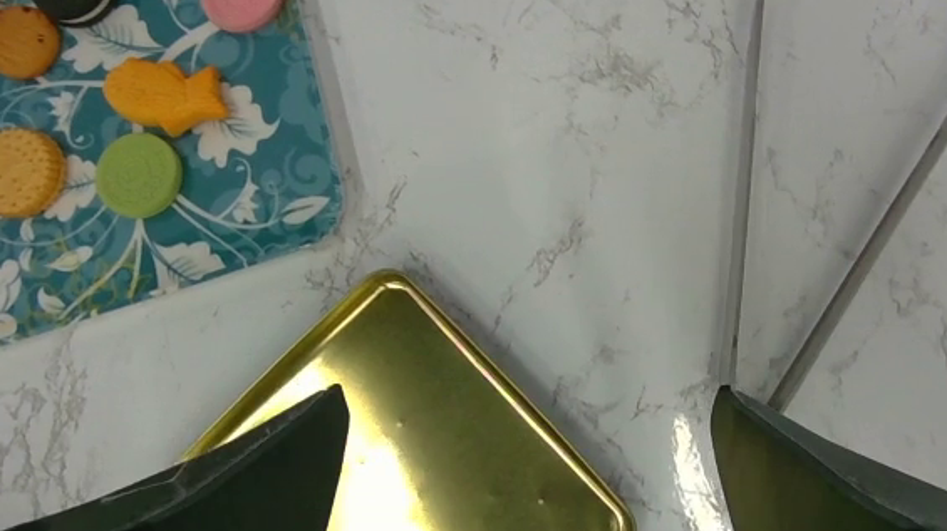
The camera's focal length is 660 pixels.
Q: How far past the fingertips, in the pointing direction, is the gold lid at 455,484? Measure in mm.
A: 58
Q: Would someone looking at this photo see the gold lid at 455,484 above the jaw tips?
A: no
